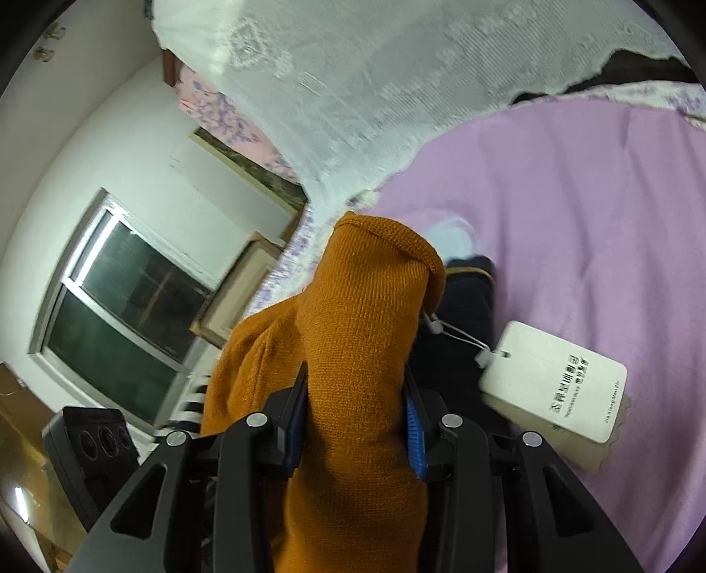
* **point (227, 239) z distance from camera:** 55.7 in
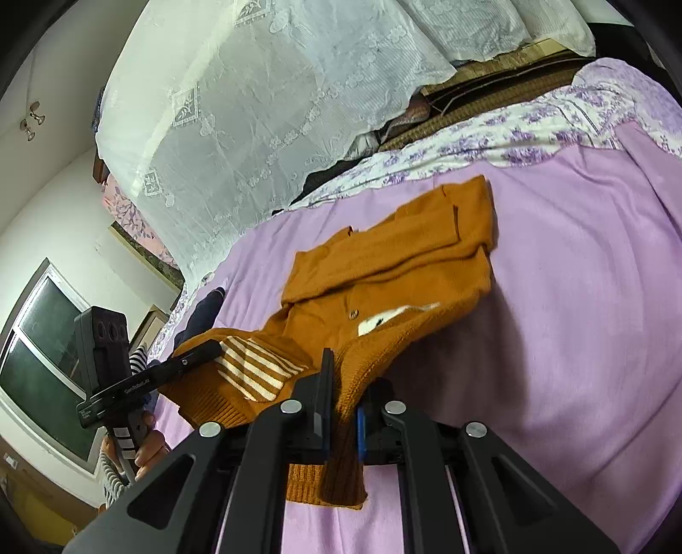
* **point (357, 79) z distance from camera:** 19.2 in
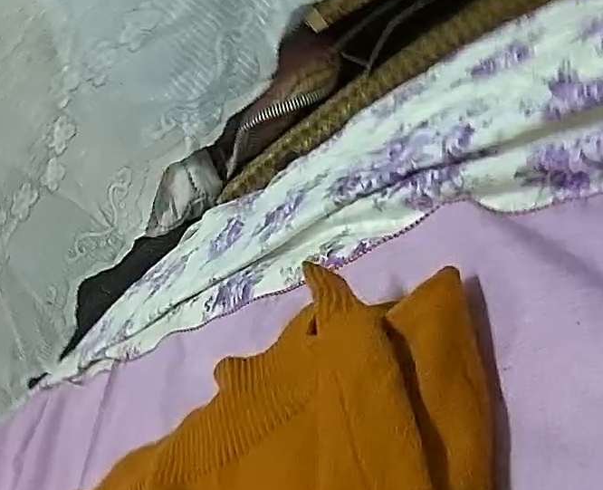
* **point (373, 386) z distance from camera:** 6.6 in
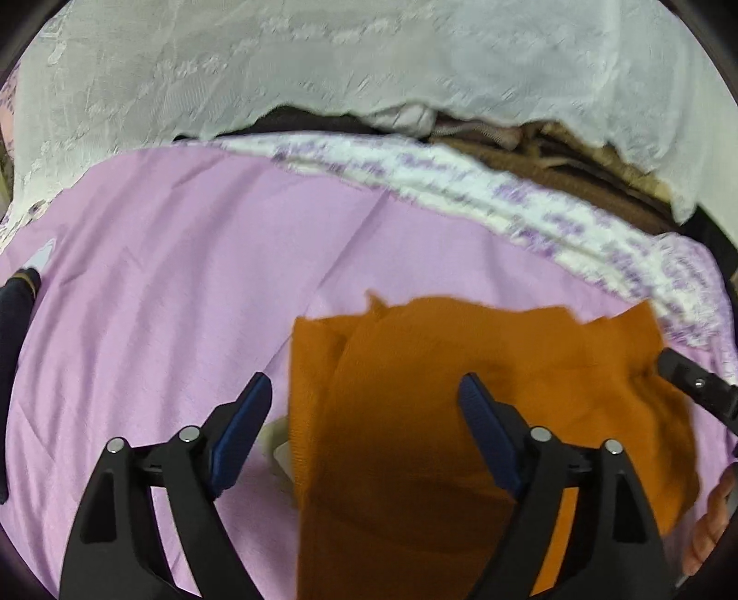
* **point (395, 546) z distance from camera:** 3.4 in
